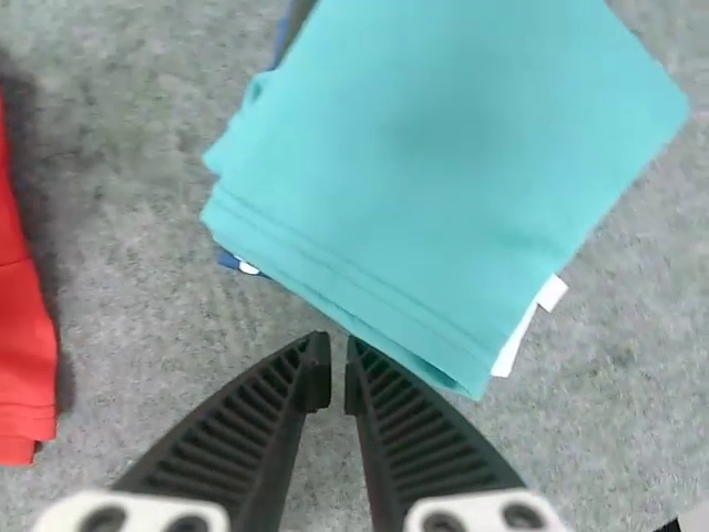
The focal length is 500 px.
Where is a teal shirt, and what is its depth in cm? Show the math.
Location: (443, 188)
Endpoints: (297, 38), (579, 247)
Size in the image = √((579 − 297)² + (247 − 38)²) = 351 px
Actual size ≈ 13.9 cm
Depth = focal length × actual size ÷ size in the image = 500 × 13.9 ÷ 351 = 19.8 cm
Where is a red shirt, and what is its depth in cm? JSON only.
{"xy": [22, 366], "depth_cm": 25.9}
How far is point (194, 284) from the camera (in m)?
0.268
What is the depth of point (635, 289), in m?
0.292
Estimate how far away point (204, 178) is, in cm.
26.3
